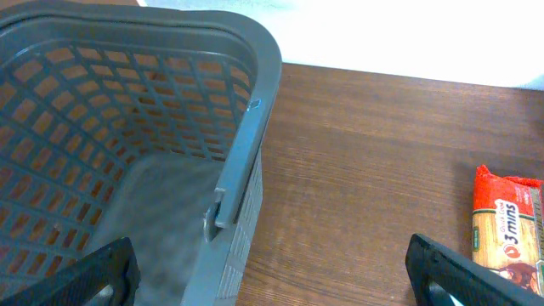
Tell me whether the grey basket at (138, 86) is left or right of the end effector.
Left.
If the hand keeps moving straight where it points, how far until the fingertips are level with the grey basket? In millimetres, please. Roughly is fine. Spell it out.
Two hundred eighty-seven millimetres.
